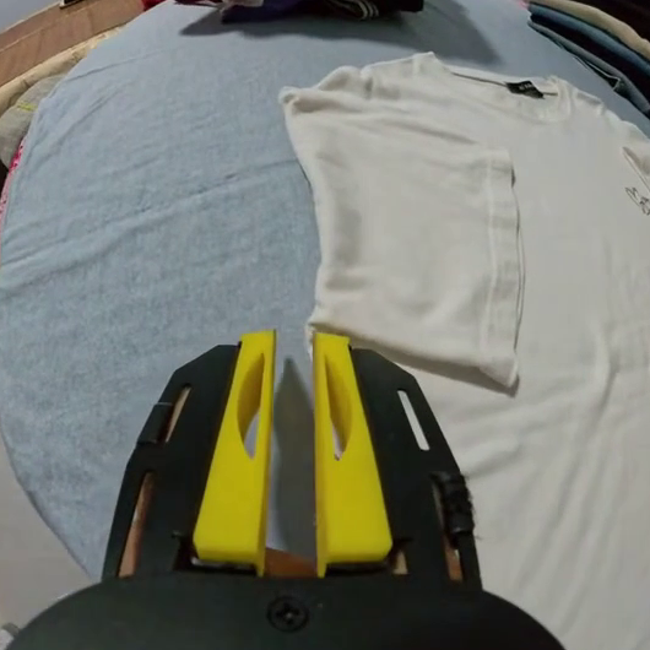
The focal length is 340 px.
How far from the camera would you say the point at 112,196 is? 24.6 cm
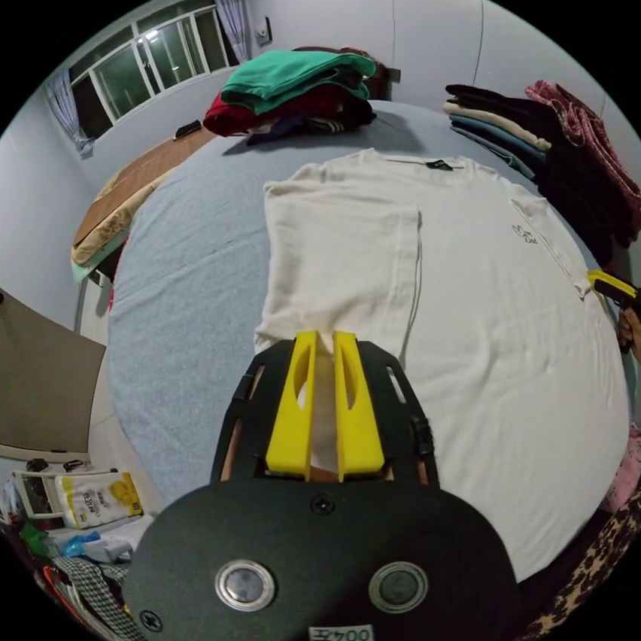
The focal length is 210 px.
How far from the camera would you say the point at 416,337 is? 18.9 cm
